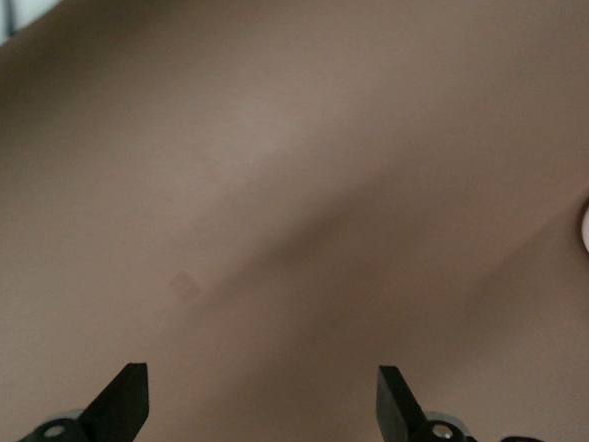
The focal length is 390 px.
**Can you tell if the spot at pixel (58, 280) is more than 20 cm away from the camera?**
yes

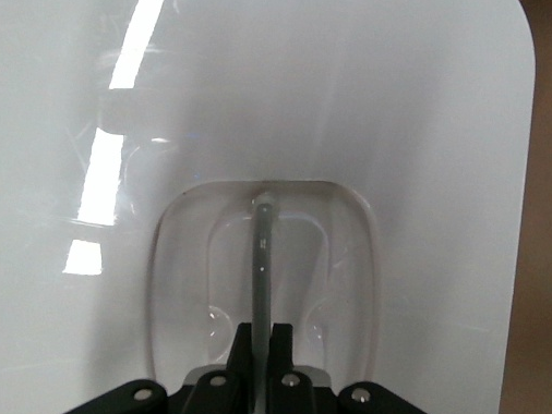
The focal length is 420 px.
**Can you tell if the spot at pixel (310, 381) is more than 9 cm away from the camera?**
yes

